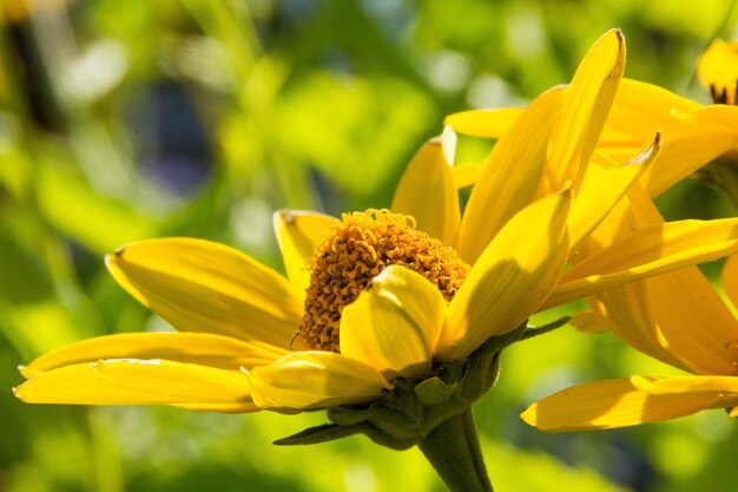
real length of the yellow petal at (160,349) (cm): 3
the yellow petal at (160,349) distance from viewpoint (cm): 22
